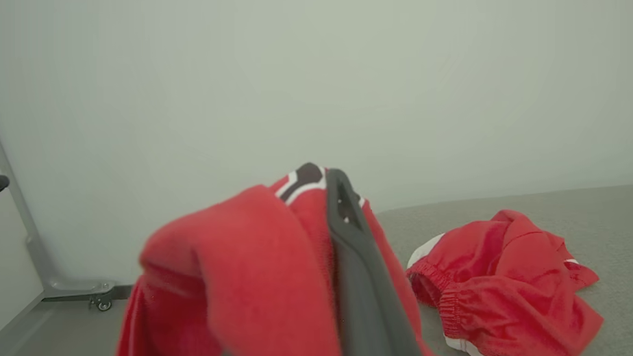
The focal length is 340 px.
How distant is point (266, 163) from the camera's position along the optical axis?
865 mm

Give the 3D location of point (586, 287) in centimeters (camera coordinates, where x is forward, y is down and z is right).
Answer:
(37.3, 12.0, 29.3)

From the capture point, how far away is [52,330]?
94.1 cm

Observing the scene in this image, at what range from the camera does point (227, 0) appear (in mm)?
727

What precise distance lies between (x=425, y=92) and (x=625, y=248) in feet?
1.555

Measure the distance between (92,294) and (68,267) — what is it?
0.401 ft

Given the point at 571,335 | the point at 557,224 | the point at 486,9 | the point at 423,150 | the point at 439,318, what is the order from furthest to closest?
the point at 423,150 → the point at 486,9 → the point at 557,224 → the point at 439,318 → the point at 571,335

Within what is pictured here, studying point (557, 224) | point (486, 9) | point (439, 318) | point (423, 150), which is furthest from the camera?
point (423, 150)

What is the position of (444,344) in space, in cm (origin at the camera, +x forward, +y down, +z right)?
(34.0, 16.4, 12.5)

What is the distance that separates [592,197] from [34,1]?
3.979 feet

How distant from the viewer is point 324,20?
734 millimetres

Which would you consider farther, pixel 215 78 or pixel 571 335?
pixel 215 78

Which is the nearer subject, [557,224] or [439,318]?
[439,318]

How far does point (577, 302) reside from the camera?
0.989 ft

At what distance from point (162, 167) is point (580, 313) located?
87.6 cm

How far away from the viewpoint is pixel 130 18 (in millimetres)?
747

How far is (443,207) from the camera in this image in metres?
0.608

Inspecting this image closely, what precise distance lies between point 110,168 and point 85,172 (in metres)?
0.078

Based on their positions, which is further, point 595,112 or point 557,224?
point 595,112

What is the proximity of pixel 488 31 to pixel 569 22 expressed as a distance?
6.54 inches

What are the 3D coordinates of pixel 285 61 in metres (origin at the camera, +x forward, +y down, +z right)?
(0.770, -0.268, -0.072)

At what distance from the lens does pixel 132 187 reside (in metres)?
0.908

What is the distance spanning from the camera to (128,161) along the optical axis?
88.0cm
